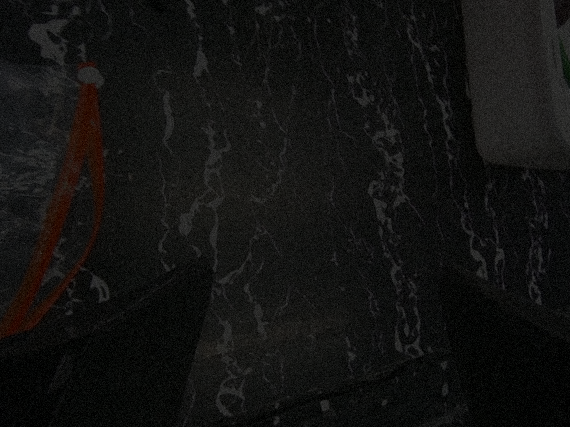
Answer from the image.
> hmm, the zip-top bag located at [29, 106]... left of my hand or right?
left
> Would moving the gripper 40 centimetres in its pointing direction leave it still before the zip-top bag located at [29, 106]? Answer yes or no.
no
